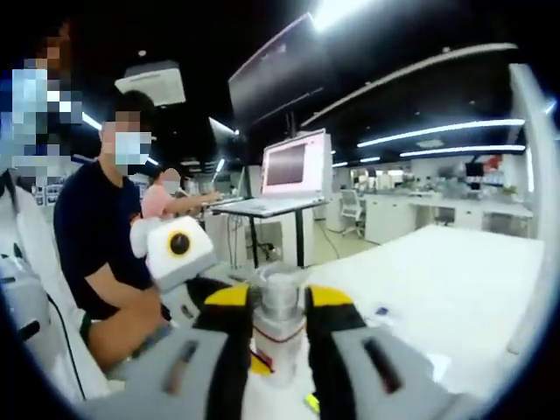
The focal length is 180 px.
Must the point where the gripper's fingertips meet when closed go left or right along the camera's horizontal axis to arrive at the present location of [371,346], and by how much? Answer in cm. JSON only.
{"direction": "right", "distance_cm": 2.2}

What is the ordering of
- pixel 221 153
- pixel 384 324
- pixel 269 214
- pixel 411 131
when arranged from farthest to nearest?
pixel 411 131, pixel 221 153, pixel 269 214, pixel 384 324

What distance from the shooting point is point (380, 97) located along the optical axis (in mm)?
2570

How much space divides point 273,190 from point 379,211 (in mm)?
2359

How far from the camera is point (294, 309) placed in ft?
0.307

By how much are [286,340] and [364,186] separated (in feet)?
17.672

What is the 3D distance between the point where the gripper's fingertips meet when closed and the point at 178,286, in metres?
0.119

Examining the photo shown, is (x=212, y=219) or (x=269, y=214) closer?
(x=269, y=214)

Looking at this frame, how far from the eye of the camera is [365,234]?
9.497 feet

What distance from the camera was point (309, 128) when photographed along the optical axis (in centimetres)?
462.7

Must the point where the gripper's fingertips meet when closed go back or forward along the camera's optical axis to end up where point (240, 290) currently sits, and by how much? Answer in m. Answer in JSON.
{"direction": "back", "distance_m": 0.030}

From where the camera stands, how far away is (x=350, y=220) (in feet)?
11.310

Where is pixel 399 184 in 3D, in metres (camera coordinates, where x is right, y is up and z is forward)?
(3.487, 0.686, 4.491)

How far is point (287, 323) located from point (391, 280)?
15.29 inches

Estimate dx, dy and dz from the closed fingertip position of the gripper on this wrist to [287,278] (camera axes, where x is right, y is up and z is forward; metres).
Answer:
(-0.007, 0.015, -0.029)

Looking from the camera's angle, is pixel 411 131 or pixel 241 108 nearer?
pixel 241 108

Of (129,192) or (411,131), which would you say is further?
(411,131)

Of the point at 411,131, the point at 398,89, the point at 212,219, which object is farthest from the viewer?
the point at 411,131

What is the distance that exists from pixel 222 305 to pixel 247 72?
0.930 meters

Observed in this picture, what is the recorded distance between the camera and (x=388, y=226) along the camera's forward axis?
2399mm

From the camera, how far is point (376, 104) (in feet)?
9.390

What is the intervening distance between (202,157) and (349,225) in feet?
14.326

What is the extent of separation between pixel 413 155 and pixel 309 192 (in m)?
5.359

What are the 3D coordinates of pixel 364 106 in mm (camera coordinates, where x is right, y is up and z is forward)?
(1739, 2071, 3050)

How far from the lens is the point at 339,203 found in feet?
11.519

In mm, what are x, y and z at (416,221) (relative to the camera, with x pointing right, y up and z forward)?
(2082, -212, 2209)

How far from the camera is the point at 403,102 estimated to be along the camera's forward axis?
2.505 m
